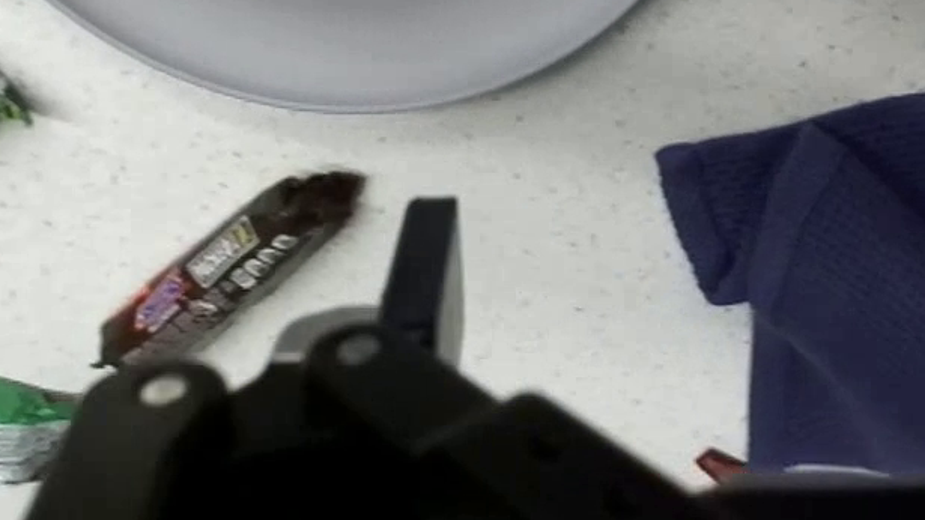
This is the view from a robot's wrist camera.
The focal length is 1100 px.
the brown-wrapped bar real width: 1.3 inches
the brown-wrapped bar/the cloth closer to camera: The cloth
